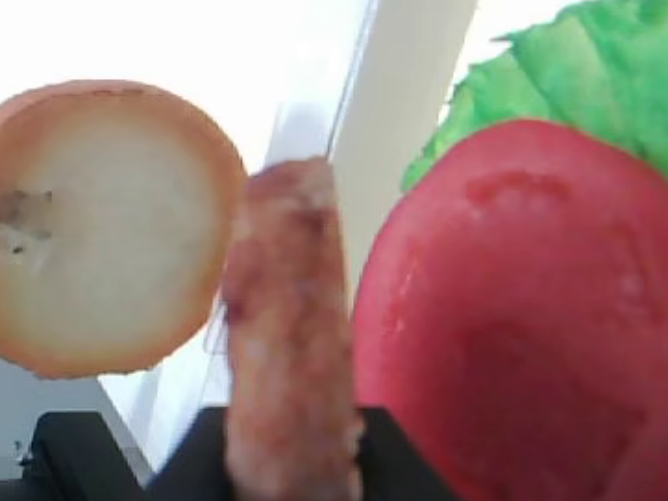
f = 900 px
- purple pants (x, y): Not visible
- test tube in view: No
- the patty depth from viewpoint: 8.9 centimeters
